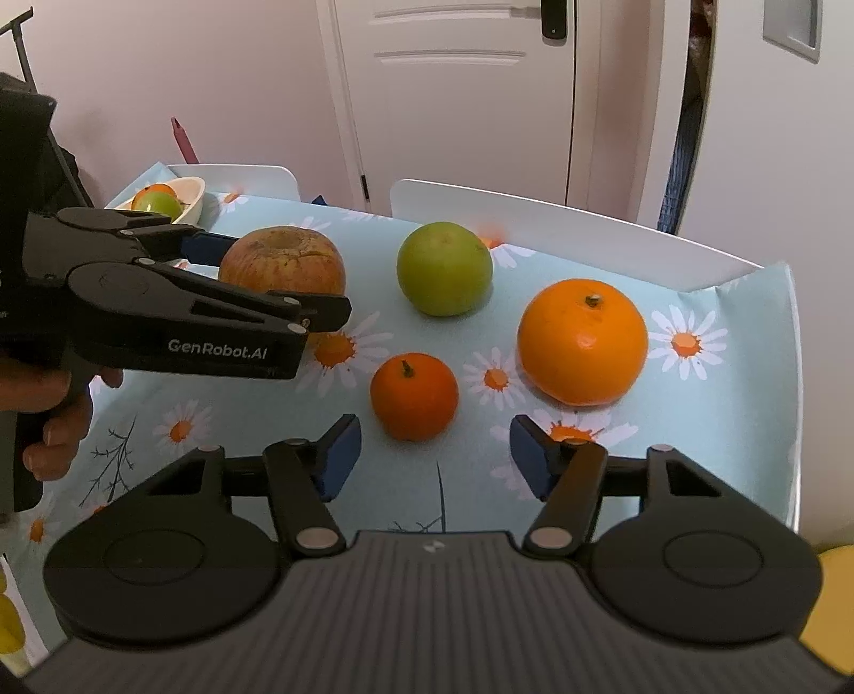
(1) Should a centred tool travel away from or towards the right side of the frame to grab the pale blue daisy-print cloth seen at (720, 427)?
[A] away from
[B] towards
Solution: B
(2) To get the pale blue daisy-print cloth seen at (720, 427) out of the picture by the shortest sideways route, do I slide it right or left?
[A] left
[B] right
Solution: B
